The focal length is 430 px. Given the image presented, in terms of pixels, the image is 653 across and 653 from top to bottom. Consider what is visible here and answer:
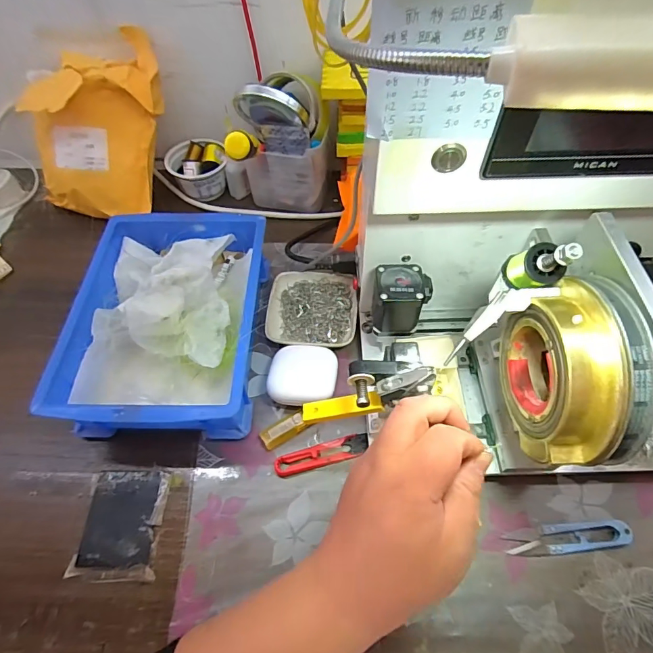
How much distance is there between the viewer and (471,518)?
0.761ft

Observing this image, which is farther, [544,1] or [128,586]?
[128,586]

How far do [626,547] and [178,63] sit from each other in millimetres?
698

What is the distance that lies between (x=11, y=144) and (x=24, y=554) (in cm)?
55.2

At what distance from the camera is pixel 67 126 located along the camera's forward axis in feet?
1.726

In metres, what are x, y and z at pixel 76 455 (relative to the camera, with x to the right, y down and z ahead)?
(-0.240, 0.124, 0.408)

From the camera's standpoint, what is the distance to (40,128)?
0.525 metres

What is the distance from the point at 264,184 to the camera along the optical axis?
55.3 centimetres

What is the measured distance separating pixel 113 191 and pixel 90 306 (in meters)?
0.194

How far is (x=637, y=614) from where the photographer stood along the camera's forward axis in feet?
1.093

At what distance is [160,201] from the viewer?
0.605m

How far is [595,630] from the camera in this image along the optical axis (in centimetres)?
32.8

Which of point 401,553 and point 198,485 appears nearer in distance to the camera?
point 401,553

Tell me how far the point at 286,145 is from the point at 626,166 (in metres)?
0.349

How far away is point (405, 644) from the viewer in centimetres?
32.4

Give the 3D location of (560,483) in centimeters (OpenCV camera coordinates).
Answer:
(21.2, 14.2, 38.7)

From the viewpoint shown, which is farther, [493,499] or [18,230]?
[18,230]

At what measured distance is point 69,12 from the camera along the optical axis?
49.0 cm

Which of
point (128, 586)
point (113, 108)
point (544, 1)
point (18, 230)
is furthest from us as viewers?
point (18, 230)

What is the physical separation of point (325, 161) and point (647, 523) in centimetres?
50.2

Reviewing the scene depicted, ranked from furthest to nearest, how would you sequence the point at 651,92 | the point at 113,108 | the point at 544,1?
the point at 113,108 → the point at 544,1 → the point at 651,92

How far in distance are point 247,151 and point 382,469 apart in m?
0.327

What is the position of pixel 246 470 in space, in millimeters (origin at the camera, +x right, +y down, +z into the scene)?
(-75, 135, 400)
